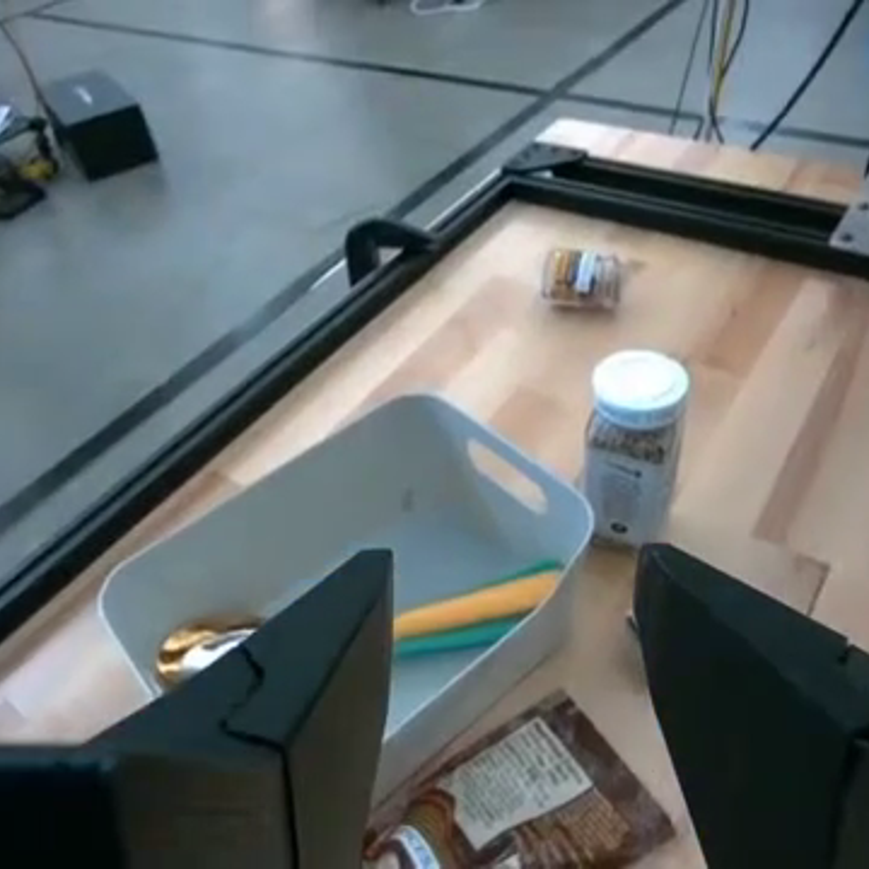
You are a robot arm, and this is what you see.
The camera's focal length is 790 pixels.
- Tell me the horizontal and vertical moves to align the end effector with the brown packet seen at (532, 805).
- 26 millimeters right and 203 millimeters down, roughly.
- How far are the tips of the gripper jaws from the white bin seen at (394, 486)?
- roughly 336 millimeters
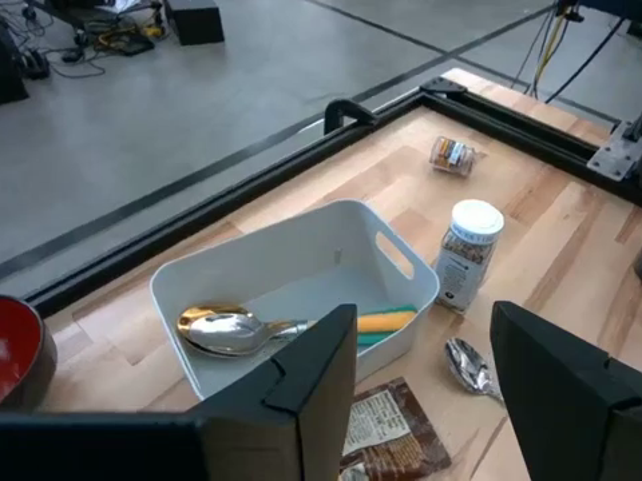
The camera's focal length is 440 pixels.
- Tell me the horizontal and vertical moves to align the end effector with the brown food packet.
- 6 millimeters left and 199 millimeters down, roughly.
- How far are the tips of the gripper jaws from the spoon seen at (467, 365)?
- roughly 278 millimeters
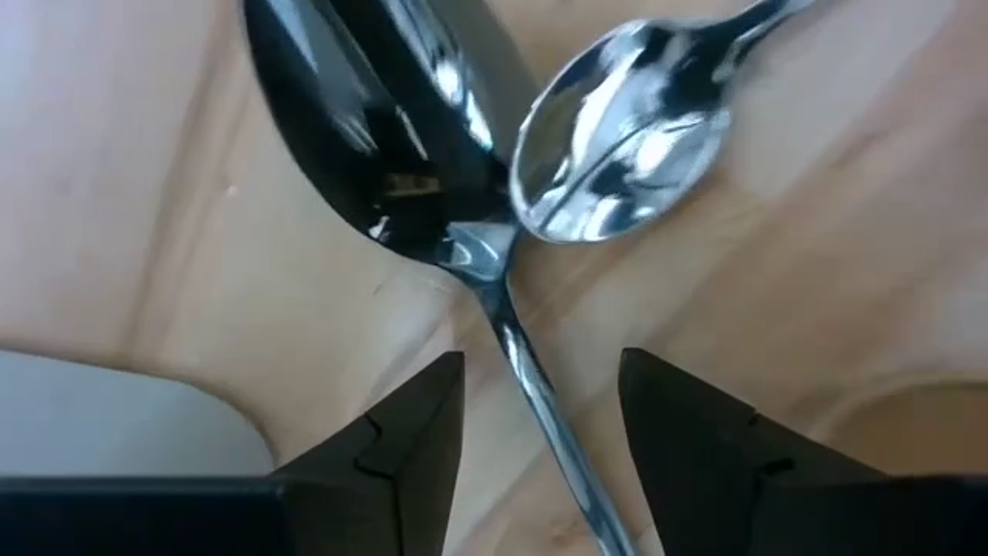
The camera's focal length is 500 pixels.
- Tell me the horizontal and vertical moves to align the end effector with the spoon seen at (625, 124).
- 10 millimeters right and 52 millimeters up, roughly.
